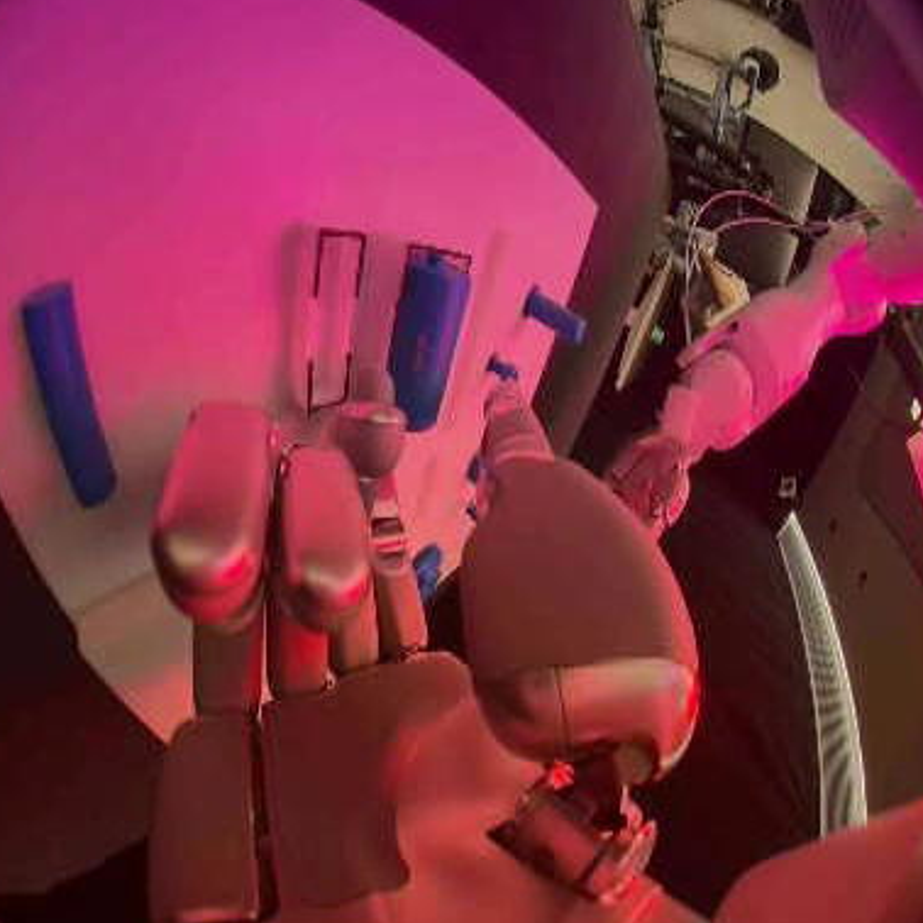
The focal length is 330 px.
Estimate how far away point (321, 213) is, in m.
0.10
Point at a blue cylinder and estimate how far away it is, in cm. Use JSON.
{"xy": [435, 296], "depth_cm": 12.0}
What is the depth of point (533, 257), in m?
0.21
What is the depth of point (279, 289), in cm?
10.2
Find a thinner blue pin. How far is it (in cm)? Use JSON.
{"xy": [540, 308], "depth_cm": 21.3}
